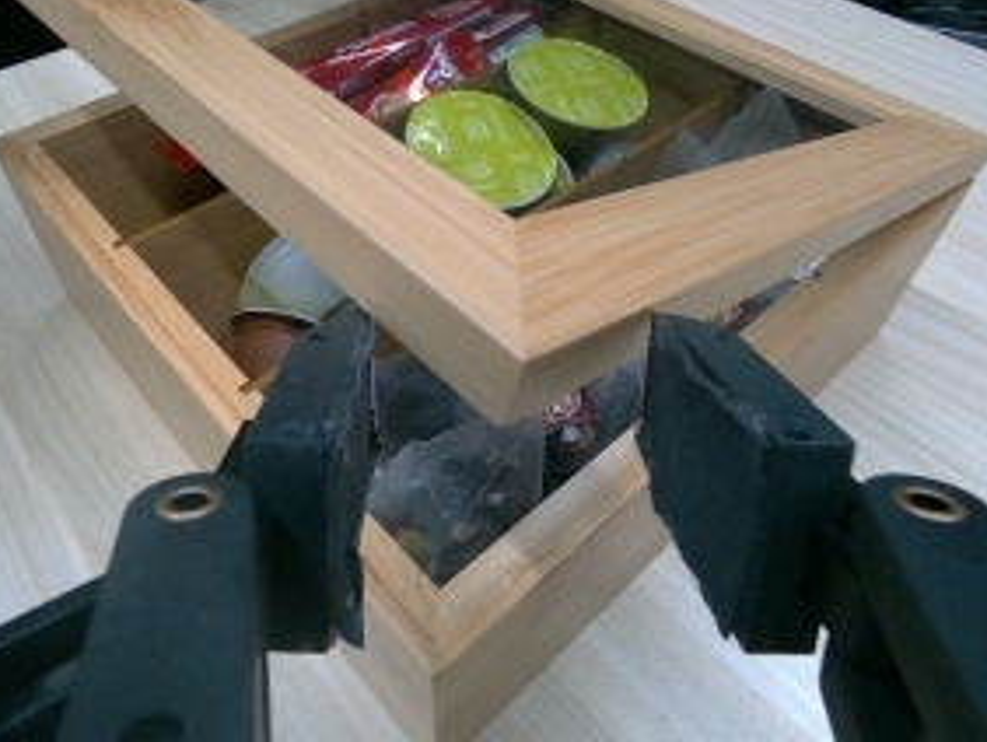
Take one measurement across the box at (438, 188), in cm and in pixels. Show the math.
Physical size ≈ 29.7 cm
Edges: (16, 184), (960, 195)
Size in the image = √((960 − 16)² + (195 − 184)²) = 944 px
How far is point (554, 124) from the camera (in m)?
0.266
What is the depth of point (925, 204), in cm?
23.2
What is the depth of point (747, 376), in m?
0.083
